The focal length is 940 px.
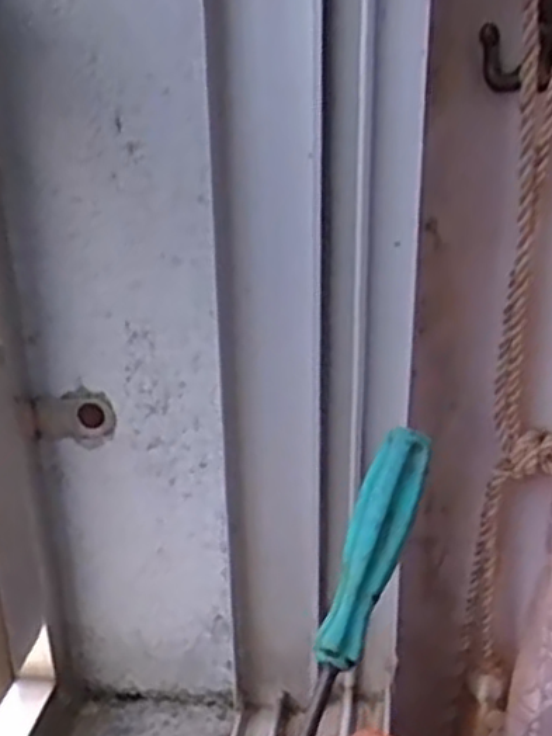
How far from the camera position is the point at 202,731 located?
0.515 metres

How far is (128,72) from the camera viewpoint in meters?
0.427

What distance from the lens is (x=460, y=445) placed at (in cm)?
52.5

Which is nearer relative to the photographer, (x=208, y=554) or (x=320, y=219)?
(x=320, y=219)

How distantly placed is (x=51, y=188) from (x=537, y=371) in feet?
0.821

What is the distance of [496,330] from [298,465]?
12.7 centimetres

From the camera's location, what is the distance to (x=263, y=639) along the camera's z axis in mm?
491

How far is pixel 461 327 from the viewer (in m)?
0.501

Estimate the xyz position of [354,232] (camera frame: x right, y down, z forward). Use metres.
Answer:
(0.033, -0.055, 0.412)

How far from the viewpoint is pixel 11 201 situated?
45.2 centimetres

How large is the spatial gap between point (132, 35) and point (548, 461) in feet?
0.949

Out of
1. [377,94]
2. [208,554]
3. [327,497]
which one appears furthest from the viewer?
[208,554]

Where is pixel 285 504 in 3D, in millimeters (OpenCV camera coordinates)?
(5, 69, 461)

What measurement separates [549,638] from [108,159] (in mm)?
334

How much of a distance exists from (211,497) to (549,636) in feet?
0.657

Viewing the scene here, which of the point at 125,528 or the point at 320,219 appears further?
the point at 125,528

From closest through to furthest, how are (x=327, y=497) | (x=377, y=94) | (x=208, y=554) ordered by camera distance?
(x=377, y=94) < (x=327, y=497) < (x=208, y=554)

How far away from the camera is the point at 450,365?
1.682 feet

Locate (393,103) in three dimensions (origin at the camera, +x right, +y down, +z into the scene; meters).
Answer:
(0.045, -0.100, 0.384)

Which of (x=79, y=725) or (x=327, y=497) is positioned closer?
(x=327, y=497)

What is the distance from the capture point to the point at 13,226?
457 mm

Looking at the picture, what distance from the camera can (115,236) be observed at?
0.453m

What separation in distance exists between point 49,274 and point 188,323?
7.1 centimetres
